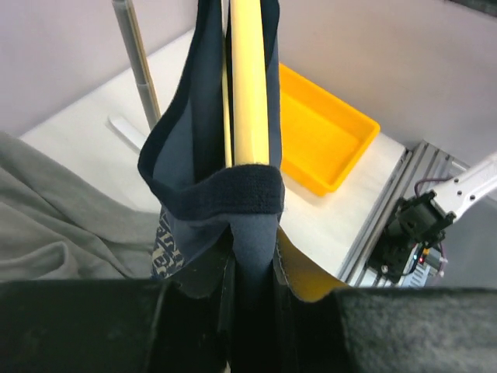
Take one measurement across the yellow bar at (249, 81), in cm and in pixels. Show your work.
Actual size: about 1.1 cm
Edges: (233, 82), (265, 81)
Apparent size = sqrt((265 - 233)^2 + (82 - 81)^2) = 32 px
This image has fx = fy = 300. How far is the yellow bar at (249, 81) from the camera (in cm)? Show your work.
Distance = focal length * actual size / apparent size = 300 * 1.1 / 32 = 10.3 cm
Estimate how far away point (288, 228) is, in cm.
63.0
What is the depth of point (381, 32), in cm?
67.9
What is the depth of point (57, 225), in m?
0.440
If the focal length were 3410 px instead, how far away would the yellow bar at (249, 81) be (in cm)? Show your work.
Distance = focal length * actual size / apparent size = 3410 * 1.1 / 32 = 117.2 cm
